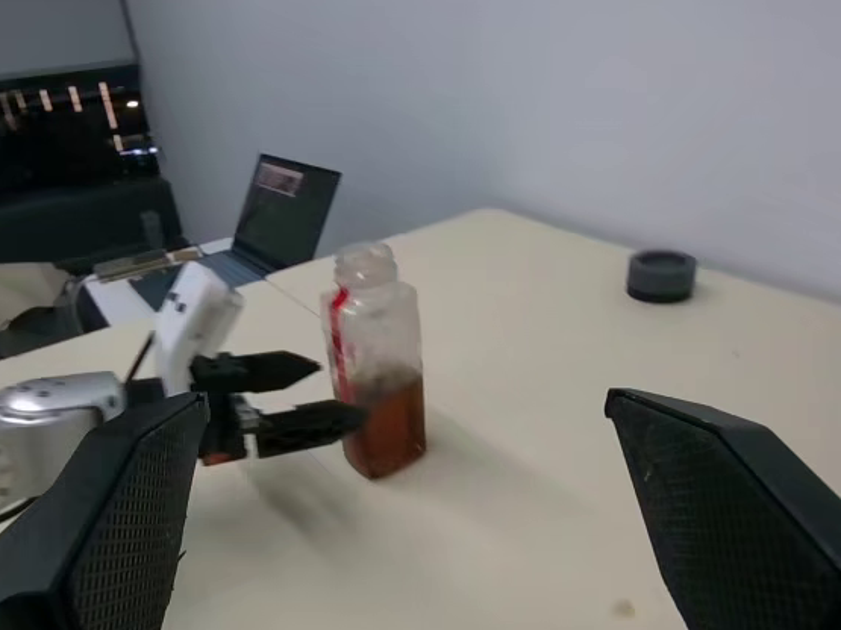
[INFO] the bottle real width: 6 centimeters
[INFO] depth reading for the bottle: 35 centimeters
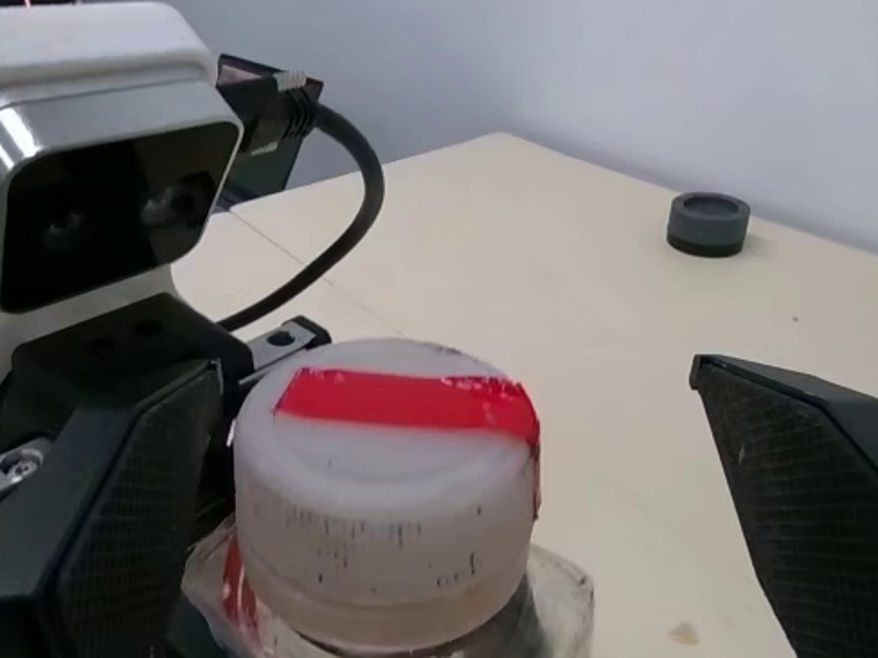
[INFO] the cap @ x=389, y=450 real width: 4 centimeters
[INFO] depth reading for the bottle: 8 centimeters
